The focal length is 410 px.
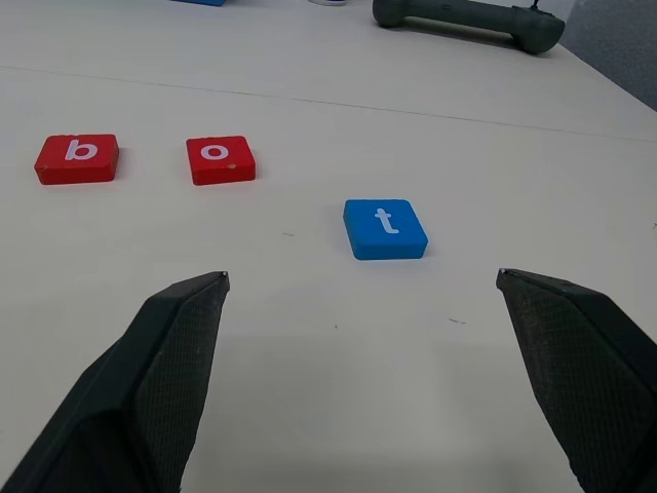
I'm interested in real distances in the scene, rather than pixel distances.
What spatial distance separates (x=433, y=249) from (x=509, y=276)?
8.6 cm

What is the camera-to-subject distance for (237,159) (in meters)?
0.198

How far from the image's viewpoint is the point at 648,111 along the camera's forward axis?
381 millimetres

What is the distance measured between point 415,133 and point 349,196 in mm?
95

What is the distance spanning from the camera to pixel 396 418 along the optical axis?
0.117 m

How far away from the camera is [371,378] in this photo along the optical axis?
0.126m

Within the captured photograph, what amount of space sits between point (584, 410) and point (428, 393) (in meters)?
0.057

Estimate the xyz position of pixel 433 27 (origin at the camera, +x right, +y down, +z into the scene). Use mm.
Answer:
(137, -273, 498)

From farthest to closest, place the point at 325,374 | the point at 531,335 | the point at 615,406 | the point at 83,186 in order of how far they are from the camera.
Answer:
the point at 83,186
the point at 325,374
the point at 531,335
the point at 615,406

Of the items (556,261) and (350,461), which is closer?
(350,461)

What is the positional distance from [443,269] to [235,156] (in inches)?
4.41

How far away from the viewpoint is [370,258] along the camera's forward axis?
0.171m

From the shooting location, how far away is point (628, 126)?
34.1 cm

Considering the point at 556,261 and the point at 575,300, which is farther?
the point at 556,261

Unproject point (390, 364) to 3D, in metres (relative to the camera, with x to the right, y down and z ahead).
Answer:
(0.022, 0.038, 0.131)

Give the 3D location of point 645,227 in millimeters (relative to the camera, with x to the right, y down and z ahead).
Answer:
(179, -11, 223)

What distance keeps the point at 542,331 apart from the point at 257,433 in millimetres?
69

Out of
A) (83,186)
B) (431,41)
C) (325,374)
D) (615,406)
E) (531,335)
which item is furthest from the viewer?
(431,41)

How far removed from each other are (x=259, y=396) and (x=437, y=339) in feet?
0.219

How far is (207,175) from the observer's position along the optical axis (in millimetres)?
191

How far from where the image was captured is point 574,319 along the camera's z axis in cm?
7.4

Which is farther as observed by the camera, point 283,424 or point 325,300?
point 325,300

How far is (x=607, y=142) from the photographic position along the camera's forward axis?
0.307 metres
